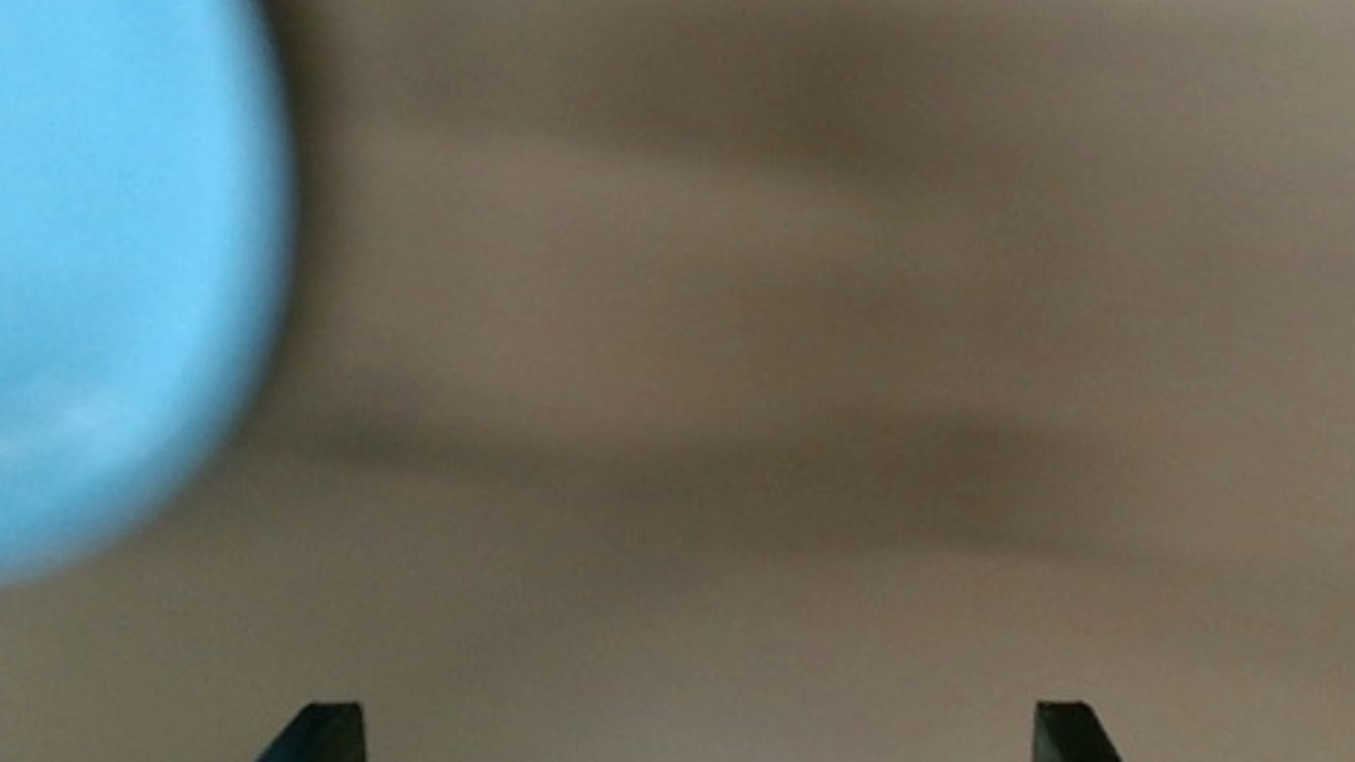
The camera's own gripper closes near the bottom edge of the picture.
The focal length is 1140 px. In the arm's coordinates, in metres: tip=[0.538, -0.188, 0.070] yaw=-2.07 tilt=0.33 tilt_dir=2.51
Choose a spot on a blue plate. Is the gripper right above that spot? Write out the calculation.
Blue plate: at (59, 156)
Spot straight below the gripper: (739, 448)
Gap right in the image ≈ -0.124 m
Gap up in the image ≈ 0.065 m
Image right, in the arm's axes = (cos(yaw), sin(yaw)) = (cos(-2.07), sin(-2.07)) = (-0.479, -0.878)
Image up, in the arm's axes = (-sin(yaw), cos(yaw)) = (0.878, -0.479)
Move = gap right × image right + gap up × image up = -0.124 × (-0.479, -0.878) + 0.065 × (0.878, -0.479) = (0.116, 0.078) m
Target = tip + move = (0.538, -0.188) + (0.116, 0.078) = (0.654, -0.110) m
Distance to move = √(0.116² + 0.078²) = 0.140 m
Lined up (within 0.02 m)? 0.140 ≥ 0.02, so no
